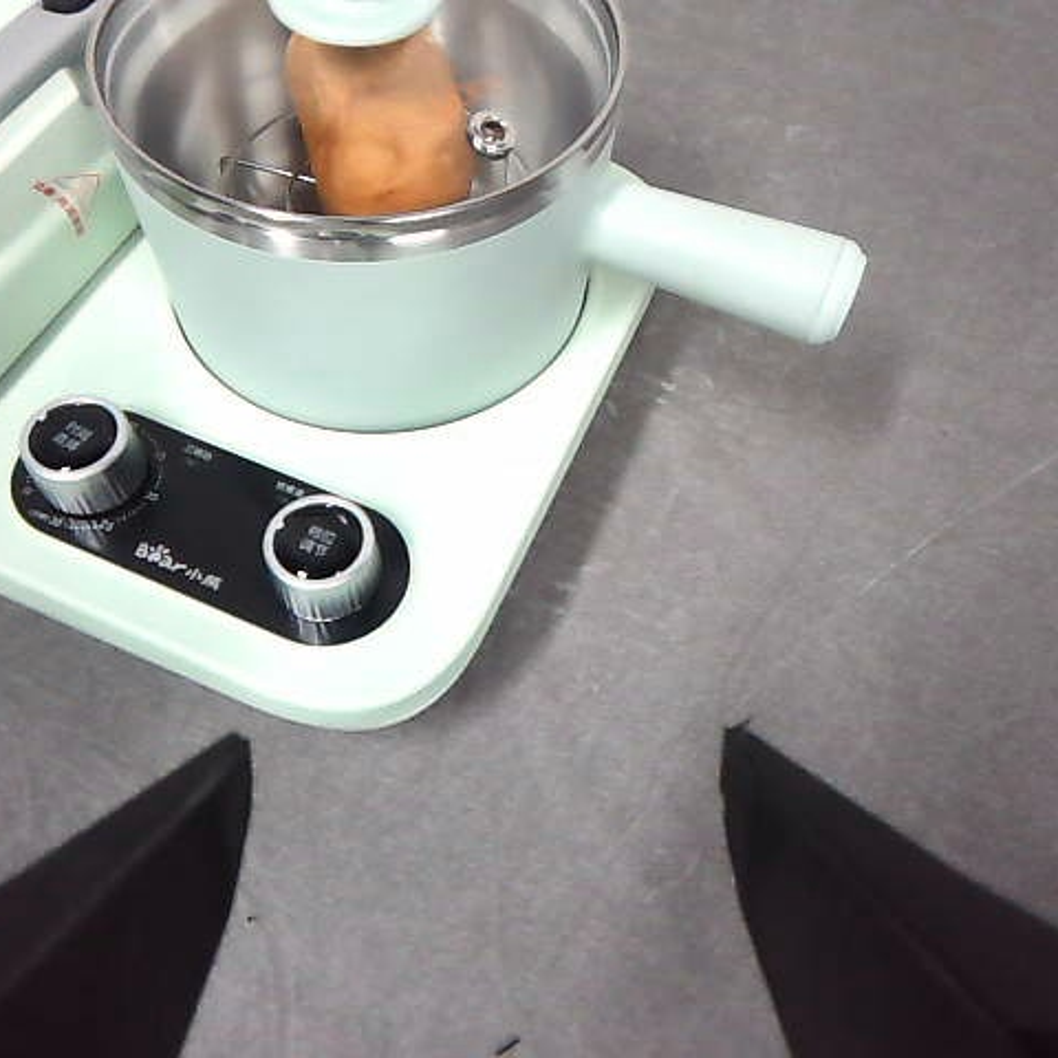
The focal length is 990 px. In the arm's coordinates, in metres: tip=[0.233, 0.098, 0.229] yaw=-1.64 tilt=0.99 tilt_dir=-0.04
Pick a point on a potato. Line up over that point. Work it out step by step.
Potato: at (380, 131)
Spot straight below the gripper: (512, 1039)
Gap right in the picture ≈ -0.035 m
Gap up in the picture ≈ 0.221 m
Picture right, in the arm's axes = (cos(yaw), sin(yaw)) = (cos(-1.64), sin(-1.64)) = (-0.069, -0.998)
Picture up, in the arm's axes = (-sin(yaw), cos(yaw)) = (0.998, -0.069)
Move = gap right × picture right + gap up × picture up = -0.035 × (-0.069, -0.998) + 0.221 × (0.998, -0.069) = (0.223, 0.020) m
New position = tip + move = (0.233, 0.098) + (0.223, 0.020) = (0.456, 0.118) m
Length of the move = √(0.223² + 0.020²) = 0.224 m
Already lined up (within 0.02 m)? 0.224 ≥ 0.02, so no
